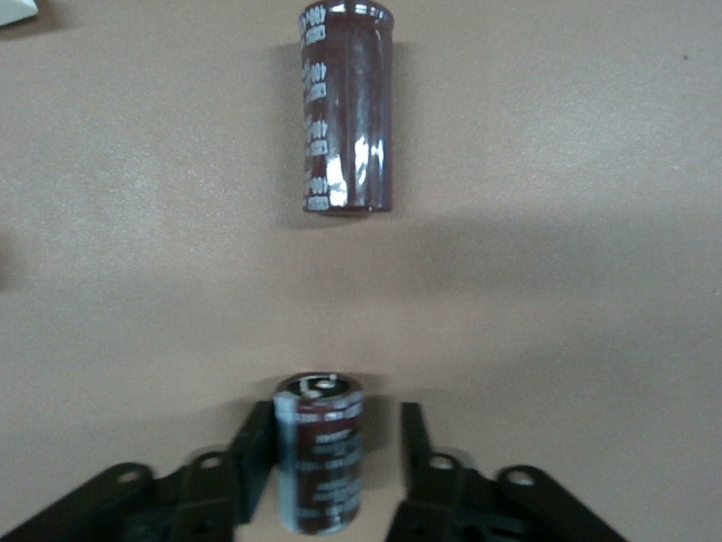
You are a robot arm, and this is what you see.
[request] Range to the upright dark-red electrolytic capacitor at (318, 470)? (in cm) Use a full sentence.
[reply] The camera sees the upright dark-red electrolytic capacitor at (318, 470) at a depth of 14.0 cm.
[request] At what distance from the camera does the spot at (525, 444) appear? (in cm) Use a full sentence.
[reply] The spot at (525, 444) lies at roughly 17.4 cm from the camera.
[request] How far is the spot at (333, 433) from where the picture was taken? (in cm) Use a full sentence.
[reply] The depth of the spot at (333, 433) is 14.1 cm.
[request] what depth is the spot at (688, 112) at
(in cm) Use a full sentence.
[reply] Measured from the camera, the spot at (688, 112) is 16.2 cm away.
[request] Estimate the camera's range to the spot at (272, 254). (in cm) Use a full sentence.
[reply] The distance from the camera to the spot at (272, 254) is 15.9 cm.
